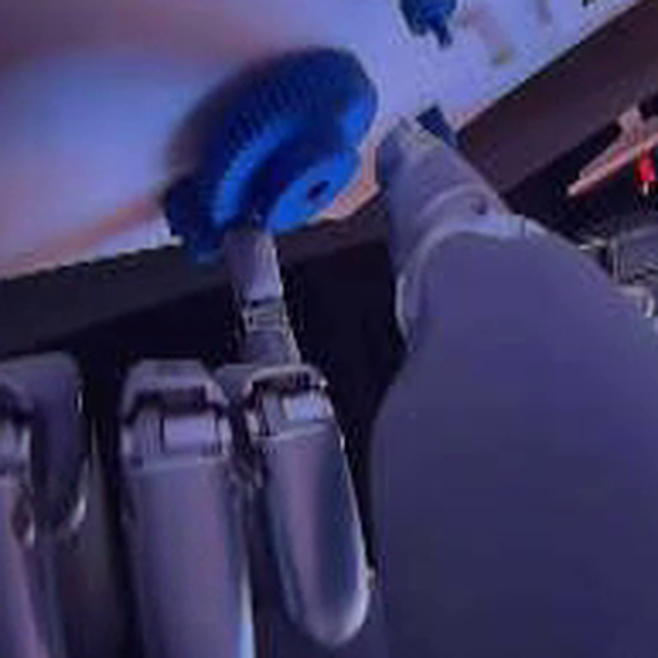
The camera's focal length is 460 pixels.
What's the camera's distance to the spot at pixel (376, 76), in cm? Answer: 15.2 centimetres
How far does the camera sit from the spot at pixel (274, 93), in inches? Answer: 4.7 inches
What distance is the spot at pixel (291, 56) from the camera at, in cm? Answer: 12.1 centimetres
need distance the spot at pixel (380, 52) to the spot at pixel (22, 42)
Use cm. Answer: 10.6 centimetres
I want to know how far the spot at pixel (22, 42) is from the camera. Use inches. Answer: 2.7 inches
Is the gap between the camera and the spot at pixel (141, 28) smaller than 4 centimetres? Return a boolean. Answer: false
